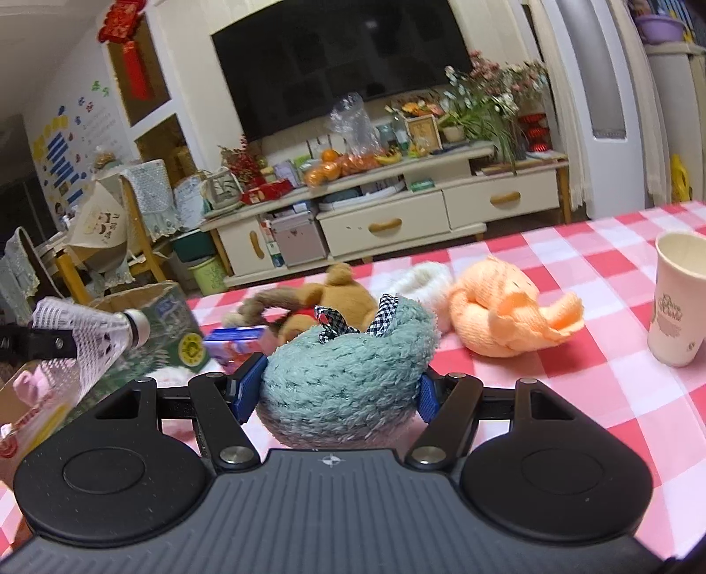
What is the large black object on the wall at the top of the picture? A television
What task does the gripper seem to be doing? Picking up or moving a soft toy
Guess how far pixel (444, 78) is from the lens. roughly 1203 millimeters
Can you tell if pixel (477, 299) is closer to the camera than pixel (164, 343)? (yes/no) yes
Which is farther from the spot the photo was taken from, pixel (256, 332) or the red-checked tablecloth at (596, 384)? pixel (256, 332)
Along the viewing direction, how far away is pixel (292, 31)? roughly 1185 millimeters
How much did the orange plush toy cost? Can't tell from the photo
